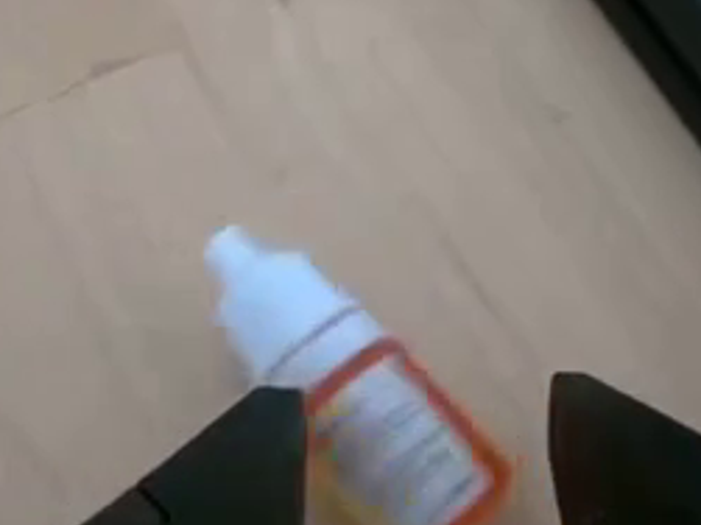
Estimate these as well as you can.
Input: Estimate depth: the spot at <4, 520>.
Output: It's 0.112 m away.
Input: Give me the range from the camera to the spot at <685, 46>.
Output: It's 0.134 m away.
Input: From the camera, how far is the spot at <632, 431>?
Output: I'd say 0.087 m.
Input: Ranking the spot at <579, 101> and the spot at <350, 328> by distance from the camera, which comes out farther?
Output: It's the spot at <579, 101>.
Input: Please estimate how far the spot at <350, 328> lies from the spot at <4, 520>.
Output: ~0.050 m
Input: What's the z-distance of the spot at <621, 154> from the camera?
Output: About 0.135 m.
